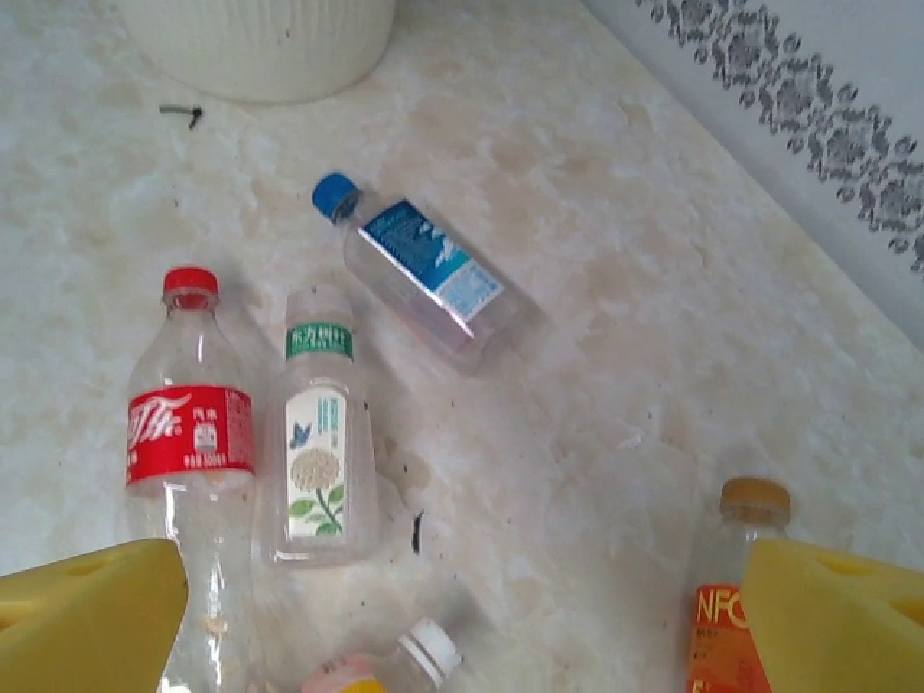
Prompt: From the tips of the fingers, how far is it to the blue-capped bottle at pixel [419, 267] (centimetres)? Roughly is fine.
Response: 27

Prompt: Horizontally speaking, is the red-capped bottle at pixel [191, 422] right of the tool tip? Reply YES or NO.
Response: NO

Prompt: Would the hand remain short of the red-capped bottle at pixel [191, 422] following a 36 centimeters forward move along its axis? Reply YES or NO.
Response: NO

